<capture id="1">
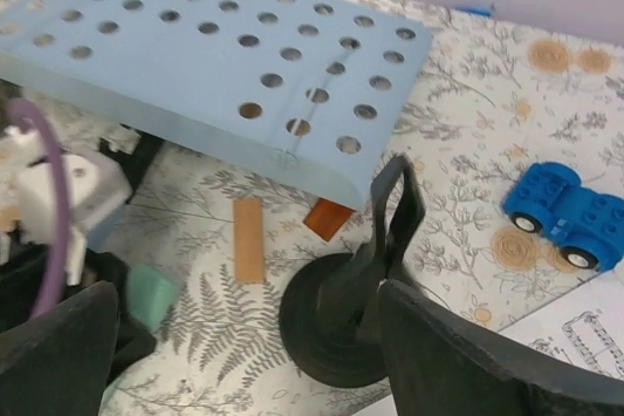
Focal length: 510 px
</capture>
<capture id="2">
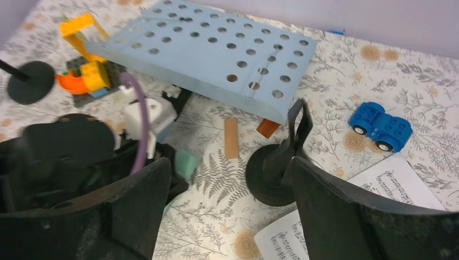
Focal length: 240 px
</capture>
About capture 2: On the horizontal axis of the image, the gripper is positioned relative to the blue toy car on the left.
